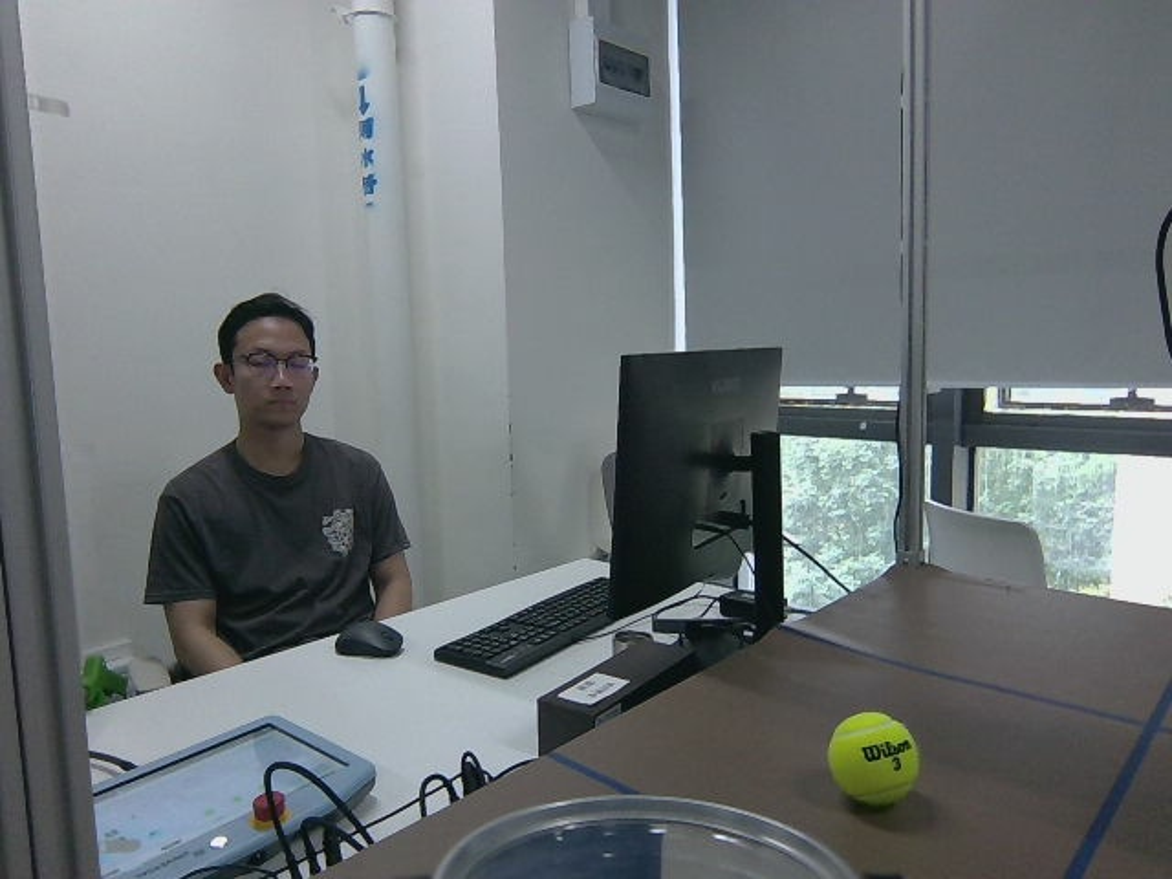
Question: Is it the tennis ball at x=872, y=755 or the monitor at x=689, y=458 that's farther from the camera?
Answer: Farther: the monitor

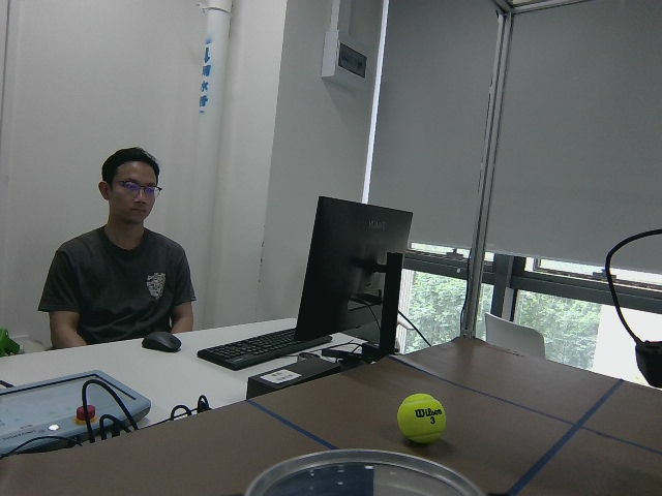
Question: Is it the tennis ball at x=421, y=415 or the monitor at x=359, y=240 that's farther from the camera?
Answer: Farther: the monitor

